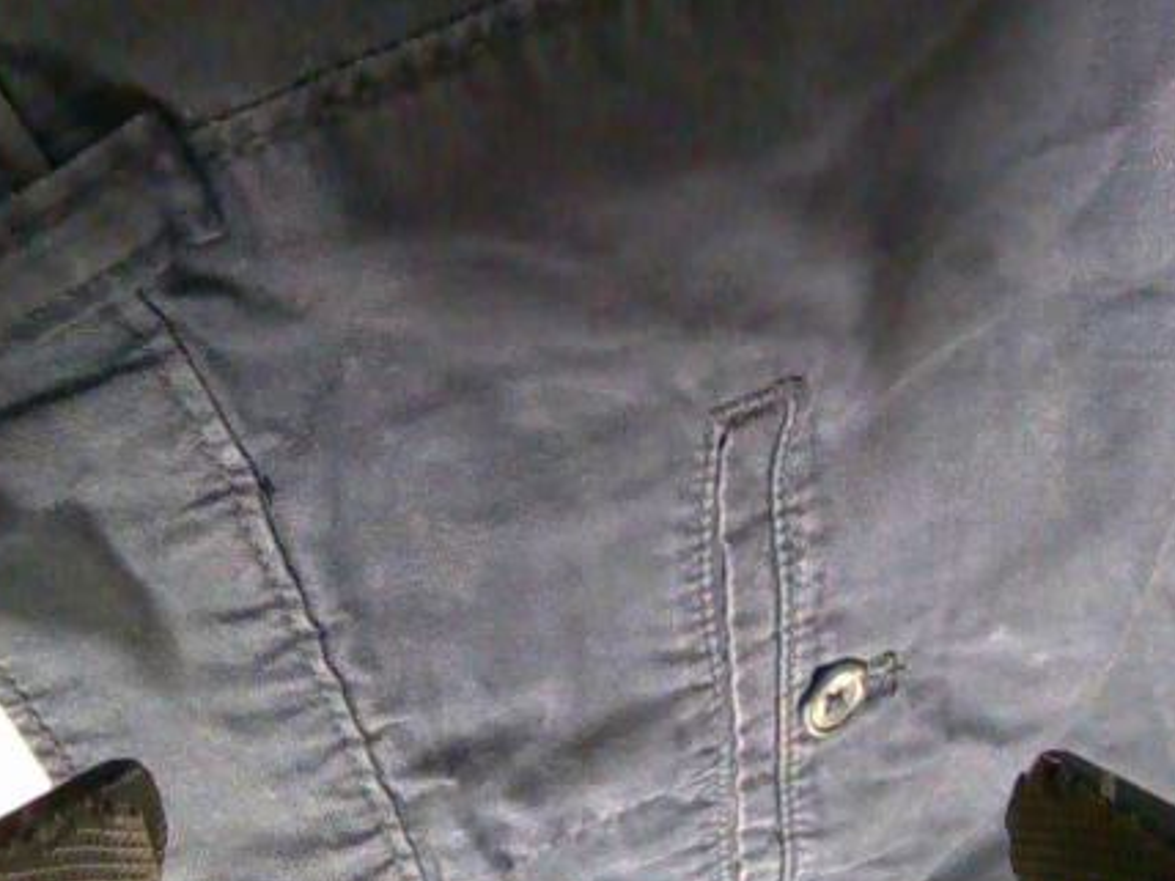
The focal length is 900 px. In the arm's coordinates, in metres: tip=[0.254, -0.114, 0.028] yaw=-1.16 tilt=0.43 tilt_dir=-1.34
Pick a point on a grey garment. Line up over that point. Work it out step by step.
Grey garment: at (676, 352)
Going straight down, the gripper lands at: (473, 611)
Gap right in the picture ~ 0.030 m
Gap up in the picture ~ 0.033 m
Picture right, in the arm's axes = (cos(yaw), sin(yaw)) = (cos(-1.16), sin(-1.16)) = (0.399, -0.917)
Picture up, in the arm's axes = (-sin(yaw), cos(yaw)) = (0.917, 0.399)
Move = gap right * picture right + gap up * picture up = 0.030 * (0.399, -0.917) + 0.033 * (0.917, 0.399) = (0.042, -0.014) m
Goal = tip + move = (0.254, -0.114) + (0.042, -0.014) = (0.296, -0.128) m
Length of the move = sqrt(0.042**2 + (-0.014)**2) = 0.044 m
Lined up before moving (within 0.02 m)? 0.044 >= 0.02, so no
